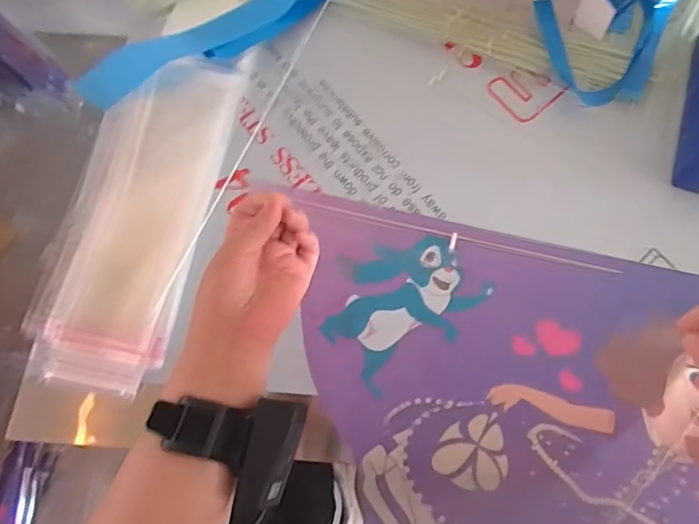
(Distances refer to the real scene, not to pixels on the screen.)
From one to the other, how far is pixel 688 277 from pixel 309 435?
1.425 ft

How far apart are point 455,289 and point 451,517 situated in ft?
0.667

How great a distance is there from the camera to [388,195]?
21.87 inches

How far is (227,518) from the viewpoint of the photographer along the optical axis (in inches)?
15.17

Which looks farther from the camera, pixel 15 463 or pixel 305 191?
pixel 15 463

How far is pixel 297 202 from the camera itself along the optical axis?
558 mm

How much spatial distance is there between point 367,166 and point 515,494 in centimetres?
35.2

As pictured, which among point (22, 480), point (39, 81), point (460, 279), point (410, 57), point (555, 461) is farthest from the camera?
point (39, 81)

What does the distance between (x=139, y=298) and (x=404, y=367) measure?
26.7 centimetres

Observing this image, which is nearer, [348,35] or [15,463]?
[348,35]

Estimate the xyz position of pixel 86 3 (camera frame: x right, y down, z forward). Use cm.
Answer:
(-54.5, -54.9, 113.8)

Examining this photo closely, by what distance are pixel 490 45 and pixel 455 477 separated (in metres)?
0.464

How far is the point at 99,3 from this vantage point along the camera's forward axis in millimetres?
1151

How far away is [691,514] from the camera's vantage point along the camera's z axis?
0.402 meters

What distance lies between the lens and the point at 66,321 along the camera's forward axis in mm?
554

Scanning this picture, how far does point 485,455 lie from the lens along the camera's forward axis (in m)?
0.477

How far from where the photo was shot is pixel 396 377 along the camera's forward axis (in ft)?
1.667

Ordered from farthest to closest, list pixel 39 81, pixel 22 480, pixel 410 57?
pixel 39 81
pixel 22 480
pixel 410 57

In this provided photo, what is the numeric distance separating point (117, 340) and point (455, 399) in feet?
1.073

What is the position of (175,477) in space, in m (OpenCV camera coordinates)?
(-0.108, 0.136, 0.368)

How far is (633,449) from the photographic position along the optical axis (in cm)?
44.8

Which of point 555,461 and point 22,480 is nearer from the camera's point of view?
point 555,461

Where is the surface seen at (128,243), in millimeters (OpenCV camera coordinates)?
(-219, -22, 566)
